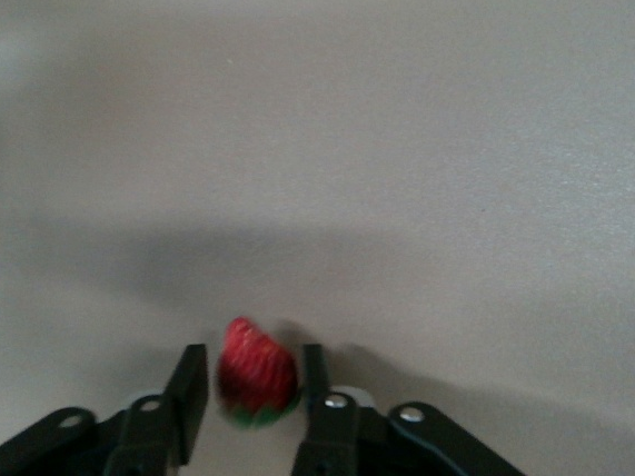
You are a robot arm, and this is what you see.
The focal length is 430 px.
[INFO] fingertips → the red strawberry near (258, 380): 3 cm
